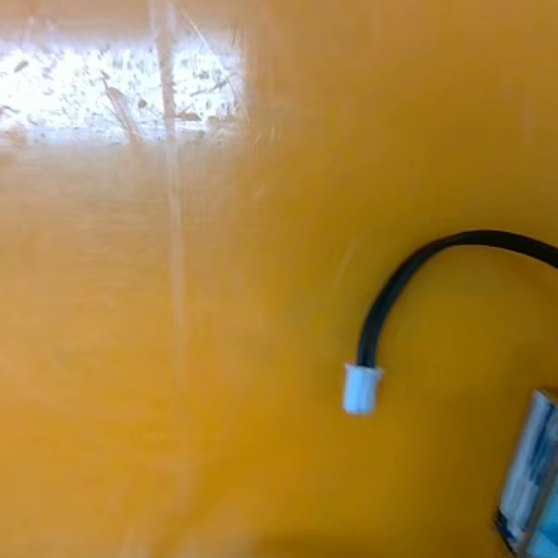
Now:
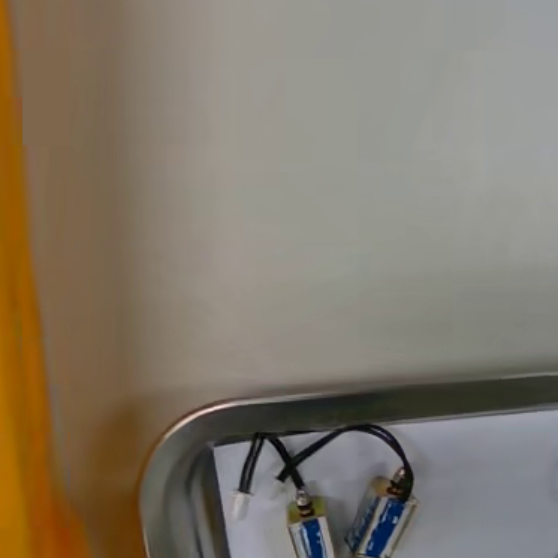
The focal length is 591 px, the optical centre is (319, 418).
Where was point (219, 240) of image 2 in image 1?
out of view
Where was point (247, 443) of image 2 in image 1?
out of view
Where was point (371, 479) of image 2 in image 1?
out of view
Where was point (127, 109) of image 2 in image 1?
out of view
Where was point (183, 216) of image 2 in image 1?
out of view
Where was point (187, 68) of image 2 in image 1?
out of view
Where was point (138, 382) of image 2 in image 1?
out of view
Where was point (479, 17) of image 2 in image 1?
out of view
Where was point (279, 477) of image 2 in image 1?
out of view
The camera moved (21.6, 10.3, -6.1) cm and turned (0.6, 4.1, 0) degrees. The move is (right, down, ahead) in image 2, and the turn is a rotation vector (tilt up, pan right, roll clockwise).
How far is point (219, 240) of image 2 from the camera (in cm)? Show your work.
In image 1: out of view, so can't triangulate
Depth ≈ 20.1 cm
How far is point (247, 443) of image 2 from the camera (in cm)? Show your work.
In image 1: out of view, so can't triangulate
Depth ≈ 22.2 cm
